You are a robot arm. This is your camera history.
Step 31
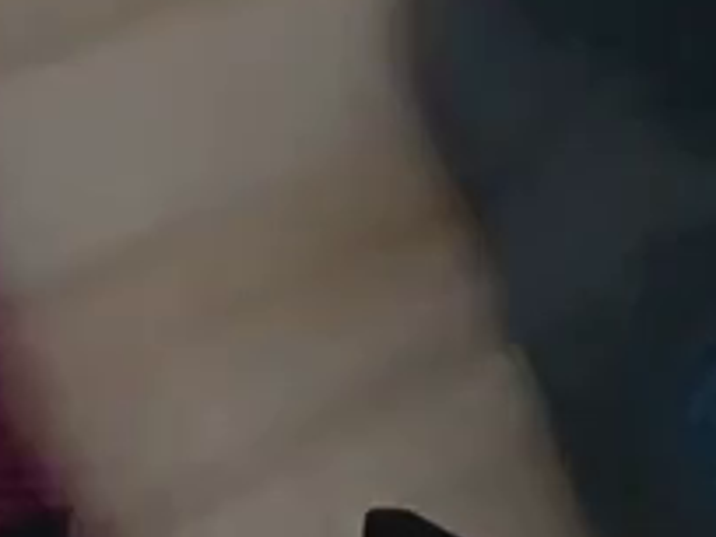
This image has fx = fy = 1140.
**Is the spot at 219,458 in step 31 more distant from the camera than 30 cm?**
No.

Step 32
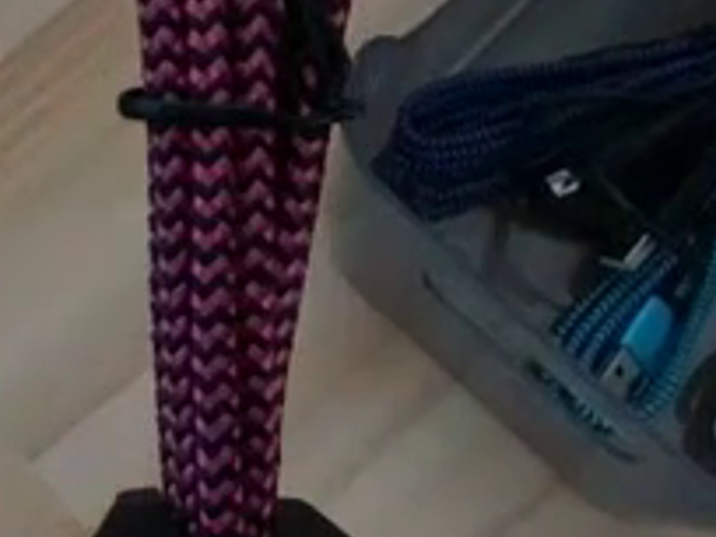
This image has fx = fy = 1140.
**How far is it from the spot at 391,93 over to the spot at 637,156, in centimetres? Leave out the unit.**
6.6

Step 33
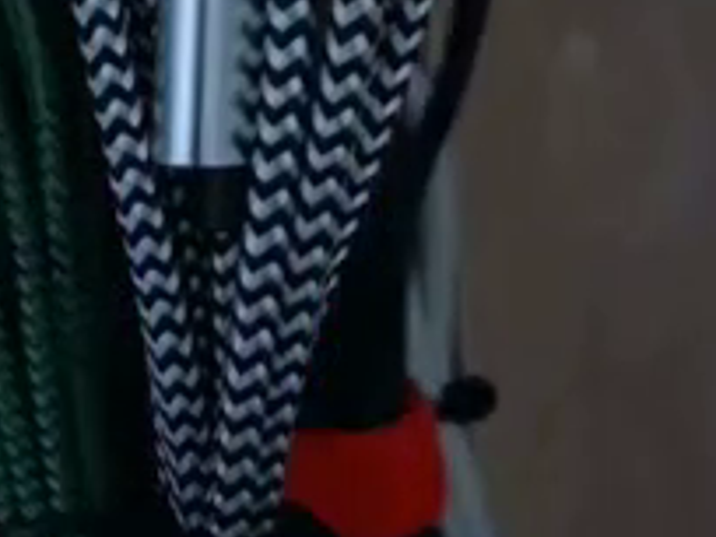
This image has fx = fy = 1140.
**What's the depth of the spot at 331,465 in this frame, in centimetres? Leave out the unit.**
12.4

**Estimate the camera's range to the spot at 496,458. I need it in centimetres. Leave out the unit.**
19.3

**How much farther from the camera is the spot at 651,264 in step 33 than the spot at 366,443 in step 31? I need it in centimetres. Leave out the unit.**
5.1

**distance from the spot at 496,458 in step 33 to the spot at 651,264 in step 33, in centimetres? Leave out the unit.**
4.1

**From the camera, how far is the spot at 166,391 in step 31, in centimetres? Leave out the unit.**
13.8

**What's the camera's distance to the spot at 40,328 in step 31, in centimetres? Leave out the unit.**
13.0

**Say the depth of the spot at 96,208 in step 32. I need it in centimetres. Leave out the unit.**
30.6

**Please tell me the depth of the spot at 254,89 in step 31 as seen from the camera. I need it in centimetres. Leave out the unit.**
14.5

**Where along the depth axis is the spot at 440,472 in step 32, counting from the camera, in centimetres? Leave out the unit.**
30.3

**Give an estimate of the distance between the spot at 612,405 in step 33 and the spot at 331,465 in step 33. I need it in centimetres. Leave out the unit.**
8.7

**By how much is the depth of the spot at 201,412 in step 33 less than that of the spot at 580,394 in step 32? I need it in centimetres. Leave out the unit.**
20.9

